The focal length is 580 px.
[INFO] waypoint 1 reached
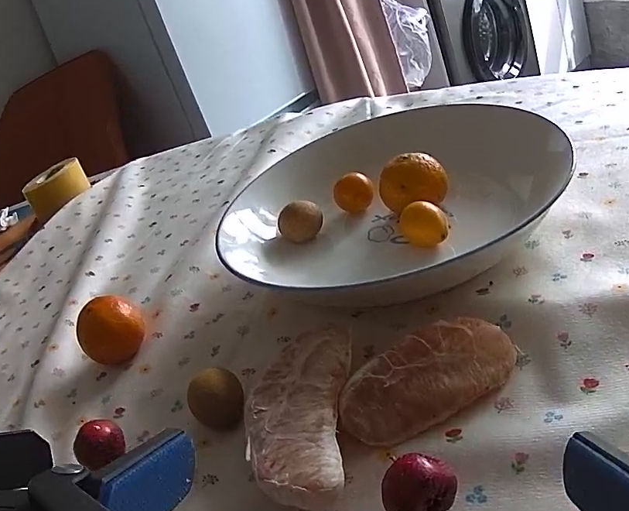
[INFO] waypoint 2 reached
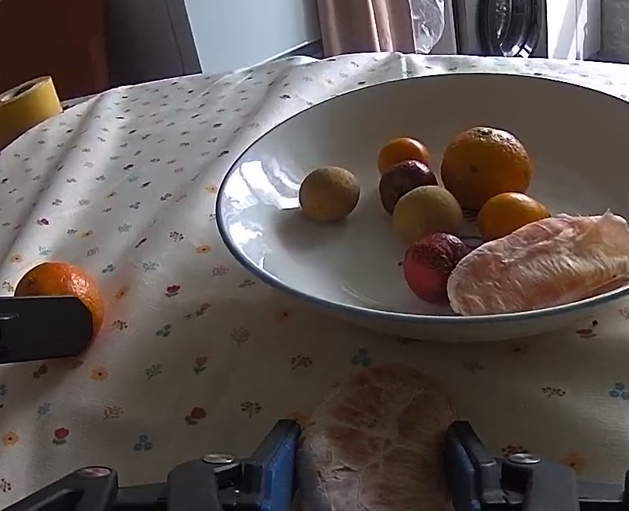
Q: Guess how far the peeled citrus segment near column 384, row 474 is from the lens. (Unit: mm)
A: 119
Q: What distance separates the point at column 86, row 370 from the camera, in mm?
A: 227
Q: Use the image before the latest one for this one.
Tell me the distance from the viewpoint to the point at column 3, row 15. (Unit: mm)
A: 1255
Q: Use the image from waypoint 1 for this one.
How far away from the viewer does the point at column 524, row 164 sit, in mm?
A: 320
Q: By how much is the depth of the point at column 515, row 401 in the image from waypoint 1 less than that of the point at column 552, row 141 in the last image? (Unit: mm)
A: 65
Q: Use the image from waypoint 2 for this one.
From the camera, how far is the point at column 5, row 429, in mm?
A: 206
